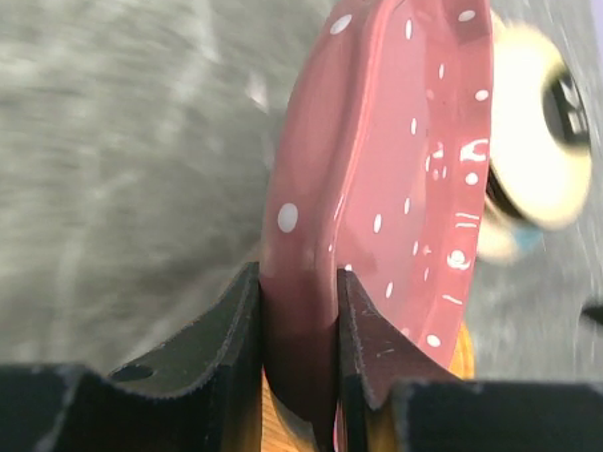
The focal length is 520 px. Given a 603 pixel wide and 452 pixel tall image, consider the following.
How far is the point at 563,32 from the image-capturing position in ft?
2.093

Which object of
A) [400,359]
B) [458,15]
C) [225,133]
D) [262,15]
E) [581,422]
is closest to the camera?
[581,422]

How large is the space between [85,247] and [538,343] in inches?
17.11

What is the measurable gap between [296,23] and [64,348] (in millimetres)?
248

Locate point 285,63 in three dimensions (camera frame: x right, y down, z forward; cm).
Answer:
(-1.0, -10.8, 34.4)

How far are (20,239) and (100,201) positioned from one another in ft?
0.130

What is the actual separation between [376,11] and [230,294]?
0.072 metres

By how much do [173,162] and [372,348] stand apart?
8.74 inches

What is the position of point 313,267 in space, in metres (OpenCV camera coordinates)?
(0.003, 0.009, 0.108)

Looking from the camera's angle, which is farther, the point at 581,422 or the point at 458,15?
the point at 458,15

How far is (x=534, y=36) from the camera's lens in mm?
392

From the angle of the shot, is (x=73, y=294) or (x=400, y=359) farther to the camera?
(x=73, y=294)

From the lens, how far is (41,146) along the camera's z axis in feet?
0.809

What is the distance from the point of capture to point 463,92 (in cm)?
22.8

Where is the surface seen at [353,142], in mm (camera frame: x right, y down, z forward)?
(11, -17, 109)

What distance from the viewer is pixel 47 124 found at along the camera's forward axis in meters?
0.249

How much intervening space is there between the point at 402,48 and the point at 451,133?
0.222 ft

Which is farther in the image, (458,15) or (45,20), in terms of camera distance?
(45,20)

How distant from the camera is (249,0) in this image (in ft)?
1.087

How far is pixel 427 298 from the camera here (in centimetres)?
24.4

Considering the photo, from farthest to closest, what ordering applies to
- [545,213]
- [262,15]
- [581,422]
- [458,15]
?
[545,213] → [262,15] → [458,15] → [581,422]

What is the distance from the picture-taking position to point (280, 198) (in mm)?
116

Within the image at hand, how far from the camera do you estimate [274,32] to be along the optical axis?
1.121 ft
